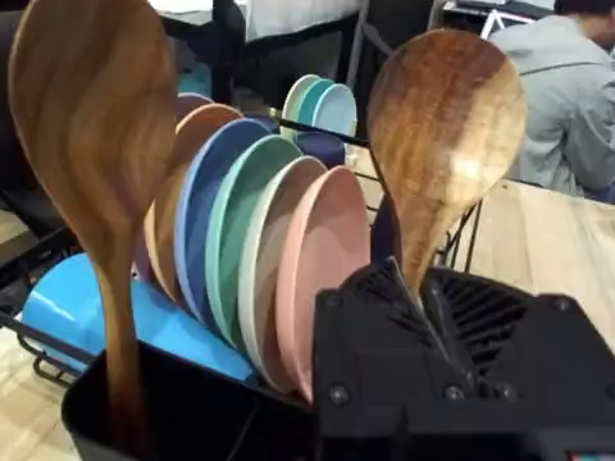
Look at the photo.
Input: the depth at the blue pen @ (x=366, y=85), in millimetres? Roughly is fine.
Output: Not in view
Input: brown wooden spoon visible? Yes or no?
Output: Yes
